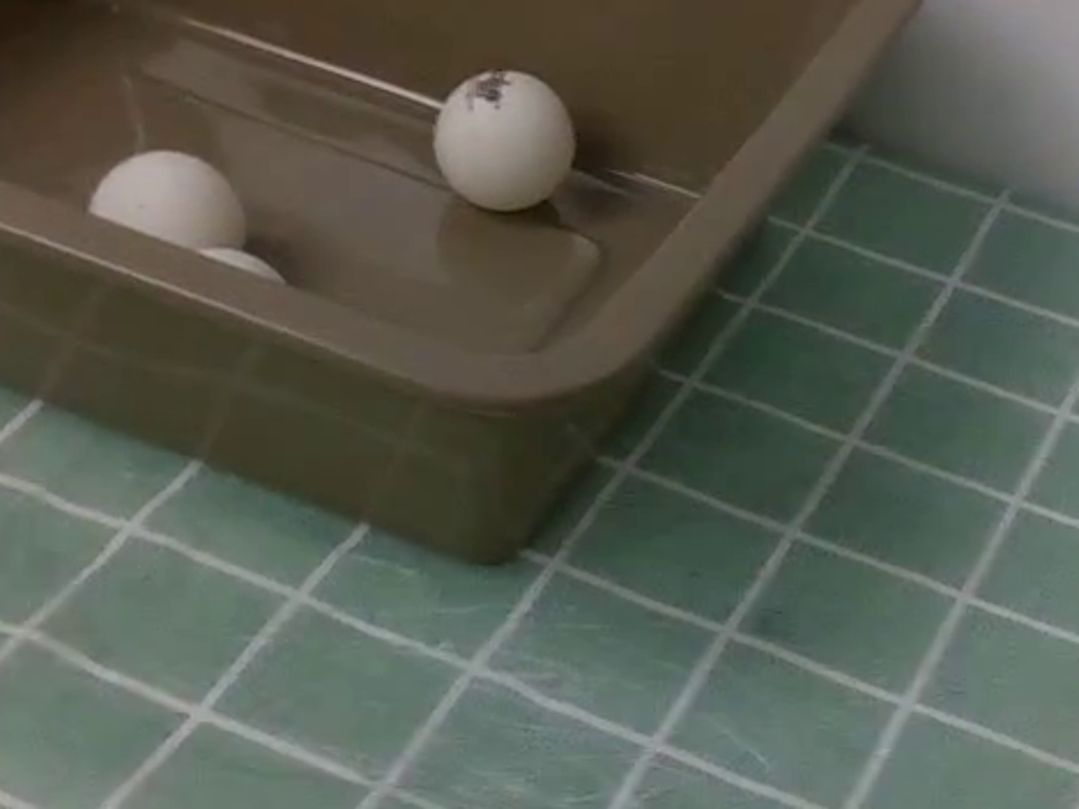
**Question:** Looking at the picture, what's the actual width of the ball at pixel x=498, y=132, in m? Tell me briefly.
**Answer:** In reality, the ball at pixel x=498, y=132 is 0.041 metres wide.

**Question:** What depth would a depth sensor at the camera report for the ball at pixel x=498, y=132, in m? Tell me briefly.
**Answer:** In this image, the depth of the ball at pixel x=498, y=132 is roughly 0.600 metres.

